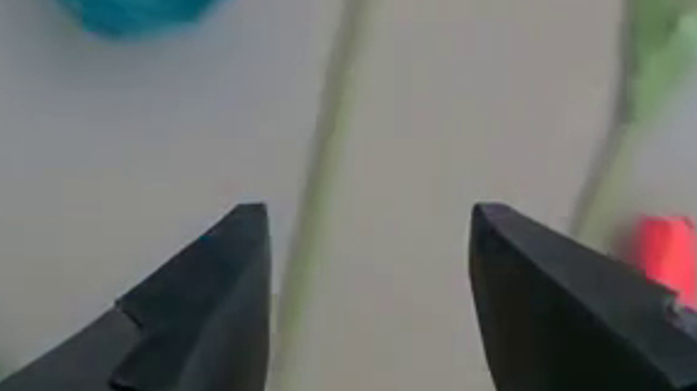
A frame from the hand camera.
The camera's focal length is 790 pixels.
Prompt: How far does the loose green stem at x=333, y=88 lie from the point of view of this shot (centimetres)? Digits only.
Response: 25.8

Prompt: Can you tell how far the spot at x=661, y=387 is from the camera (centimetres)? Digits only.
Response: 6.5

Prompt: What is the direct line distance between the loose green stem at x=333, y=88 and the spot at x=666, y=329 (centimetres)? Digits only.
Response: 19.4

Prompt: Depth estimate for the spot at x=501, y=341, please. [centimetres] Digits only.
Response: 9.9

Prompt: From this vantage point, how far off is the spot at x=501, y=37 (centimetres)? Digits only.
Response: 29.3

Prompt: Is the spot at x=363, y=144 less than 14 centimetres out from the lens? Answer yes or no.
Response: No.

